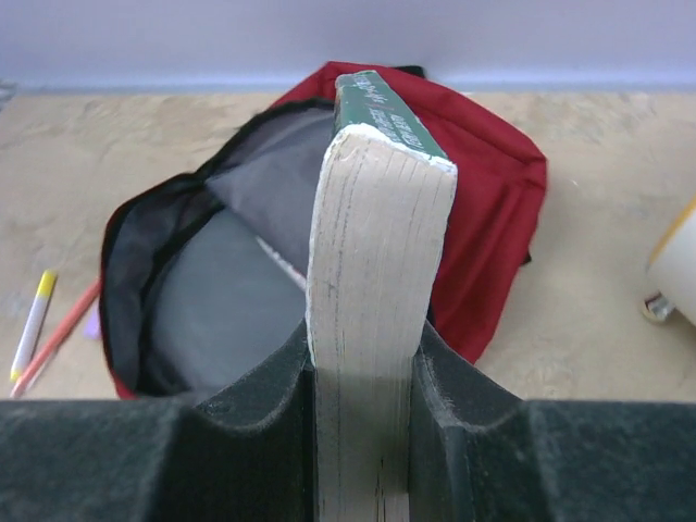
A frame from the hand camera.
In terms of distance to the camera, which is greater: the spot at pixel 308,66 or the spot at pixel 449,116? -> The spot at pixel 308,66.
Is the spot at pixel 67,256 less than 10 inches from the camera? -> Nope.
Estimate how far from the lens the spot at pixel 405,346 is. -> Approximately 3.9 inches.
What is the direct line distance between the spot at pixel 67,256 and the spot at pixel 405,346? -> Approximately 22.5 inches.
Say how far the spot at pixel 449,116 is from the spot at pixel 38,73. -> Approximately 26.4 inches.
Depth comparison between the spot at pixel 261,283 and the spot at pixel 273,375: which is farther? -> The spot at pixel 261,283.
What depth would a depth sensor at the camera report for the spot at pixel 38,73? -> Approximately 30.1 inches.
